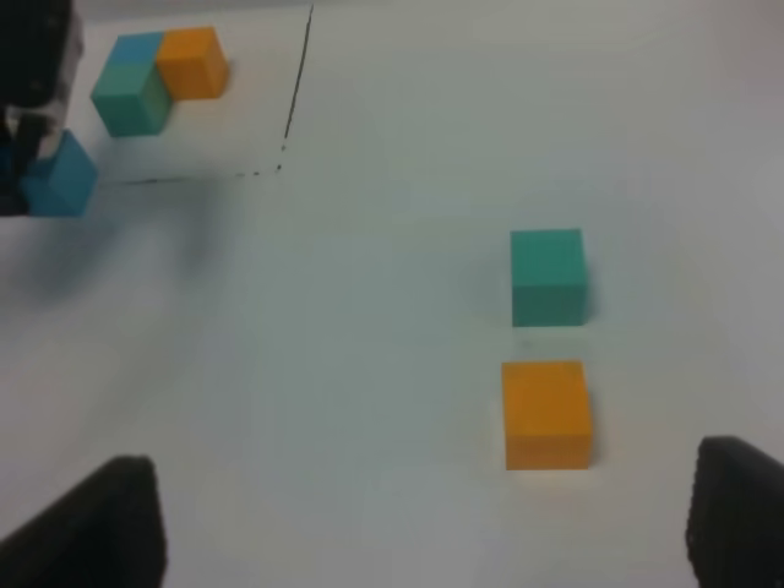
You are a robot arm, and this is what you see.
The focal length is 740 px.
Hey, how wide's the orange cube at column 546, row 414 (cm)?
4.0 cm

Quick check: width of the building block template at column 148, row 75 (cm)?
5.6 cm

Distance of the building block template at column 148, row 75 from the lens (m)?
0.533 m

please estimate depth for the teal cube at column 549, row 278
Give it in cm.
39.2 cm

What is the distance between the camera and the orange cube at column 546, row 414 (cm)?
34.8 cm

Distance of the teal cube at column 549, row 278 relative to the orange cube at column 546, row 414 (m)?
0.079 m

